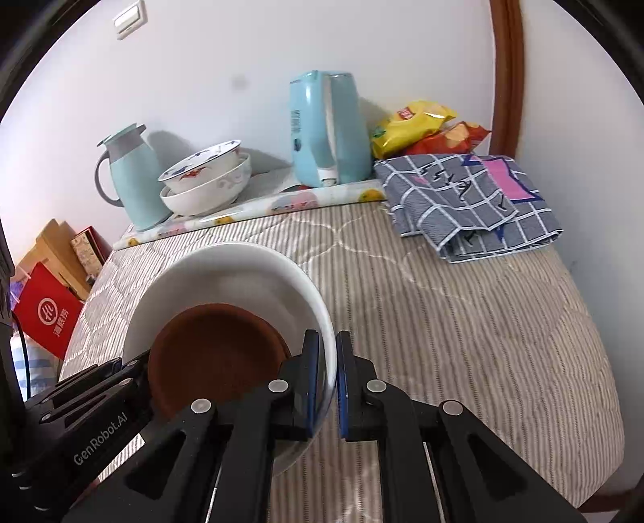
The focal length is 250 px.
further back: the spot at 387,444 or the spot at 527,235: The spot at 527,235
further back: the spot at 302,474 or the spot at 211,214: The spot at 211,214
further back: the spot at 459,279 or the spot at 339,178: The spot at 339,178
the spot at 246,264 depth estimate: 13 cm
